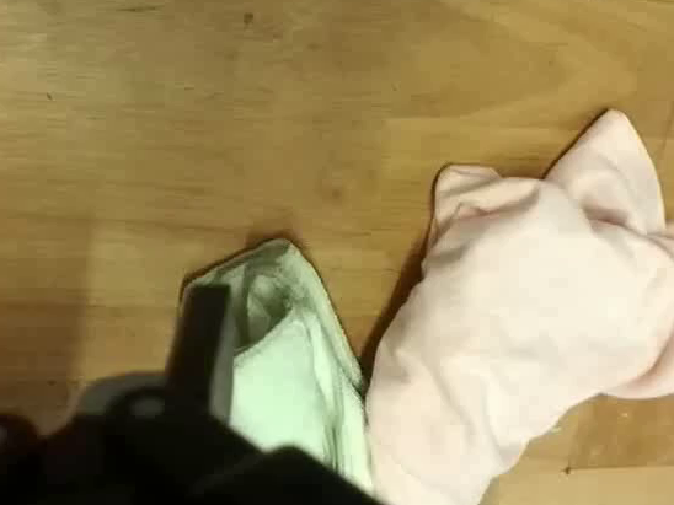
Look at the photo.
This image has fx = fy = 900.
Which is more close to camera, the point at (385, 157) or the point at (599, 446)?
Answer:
The point at (385, 157)
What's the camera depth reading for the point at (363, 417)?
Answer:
50.9 centimetres
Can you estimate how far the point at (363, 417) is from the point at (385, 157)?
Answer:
14.6 centimetres
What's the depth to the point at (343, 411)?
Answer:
50.1 centimetres
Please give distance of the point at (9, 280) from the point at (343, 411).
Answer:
19.0 centimetres
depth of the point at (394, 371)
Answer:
48.9 centimetres
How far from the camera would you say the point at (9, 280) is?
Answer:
45.0 centimetres
